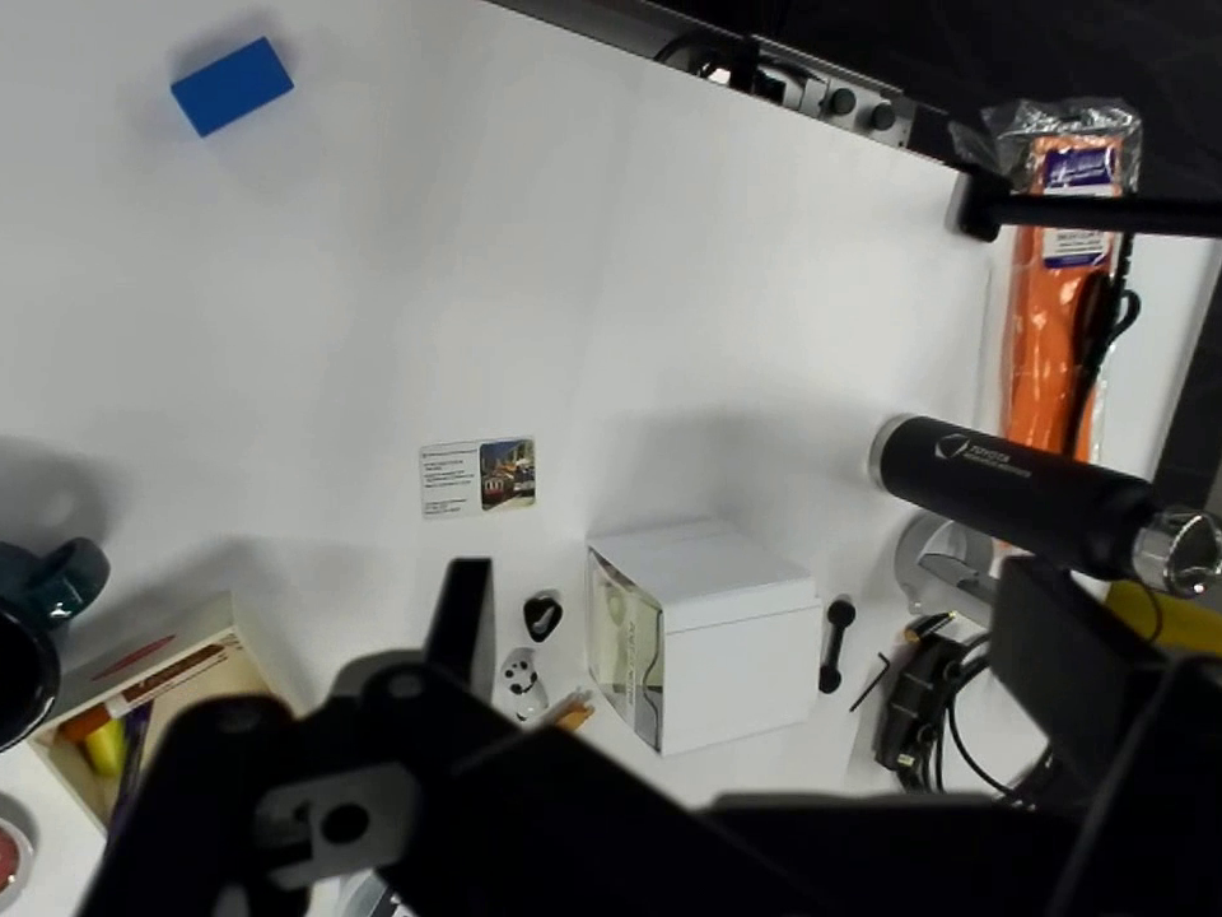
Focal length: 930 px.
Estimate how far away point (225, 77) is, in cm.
53.0
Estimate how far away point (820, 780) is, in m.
0.863
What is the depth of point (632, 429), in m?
0.699
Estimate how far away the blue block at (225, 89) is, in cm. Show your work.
True size ≈ 6.0 cm
Endpoints: (185, 111), (279, 61)
Size in the image = √((279 − 185)² + (111 − 61)²) = 106 px
Distance = focal length × true size ÷ size in the image = 930 × 6.0 ÷ 106 = 52.6 cm
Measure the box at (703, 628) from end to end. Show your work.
True size ≈ 16.1 cm
Endpoints: (688, 525), (720, 742)
Size in the image = √((720 − 688)² + (742 − 525)²) = 219 px
